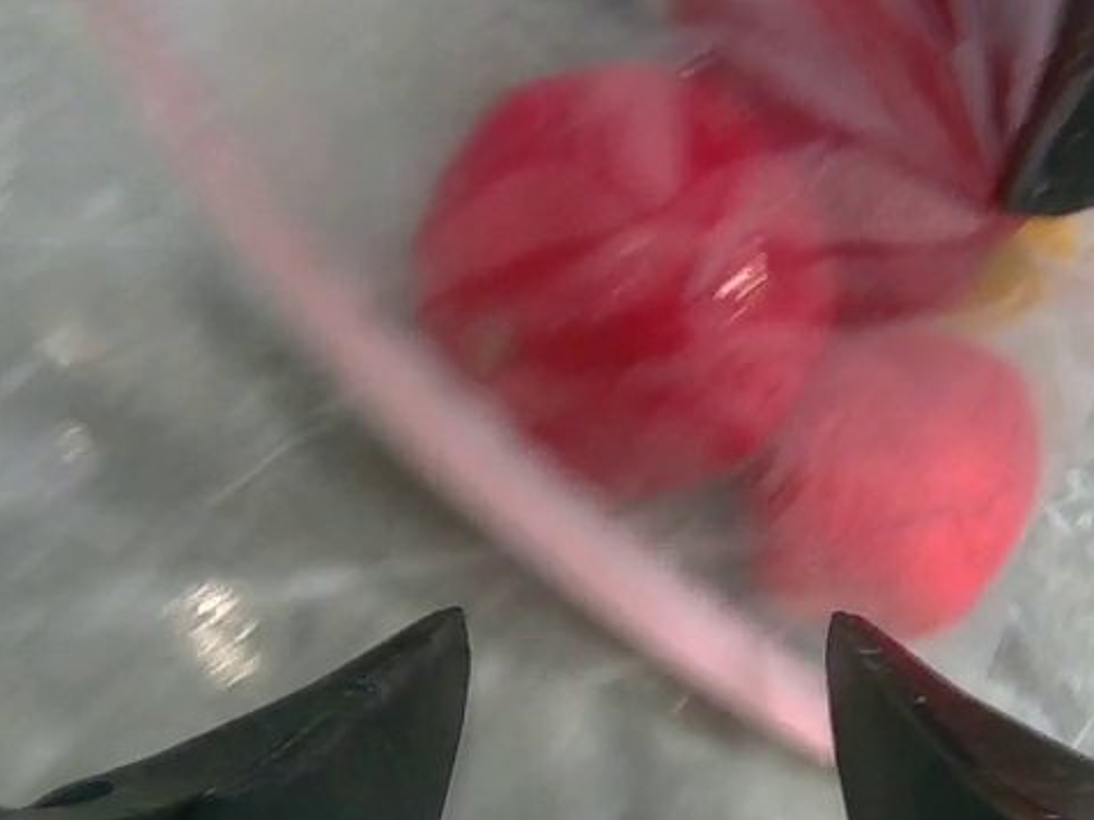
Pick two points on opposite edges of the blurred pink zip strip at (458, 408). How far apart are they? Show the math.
Actual size ≈ 19.8 cm
Edge pixels: (91, 30), (785, 745)
Apparent size = √((785 − 91)² + (745 − 30)²) = 996 px
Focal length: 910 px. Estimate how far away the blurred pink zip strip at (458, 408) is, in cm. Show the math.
Distance from the camera = focal length × actual size ÷ apparent size = 910 × 19.8 ÷ 996 = 18.1 cm
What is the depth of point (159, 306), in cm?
15.5
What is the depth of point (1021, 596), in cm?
27.5
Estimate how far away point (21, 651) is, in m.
0.13
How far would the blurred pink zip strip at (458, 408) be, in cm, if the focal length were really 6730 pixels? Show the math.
Distance from the camera = focal length × actual size ÷ apparent size = 6730 × 19.8 ÷ 996 = 133.8 cm
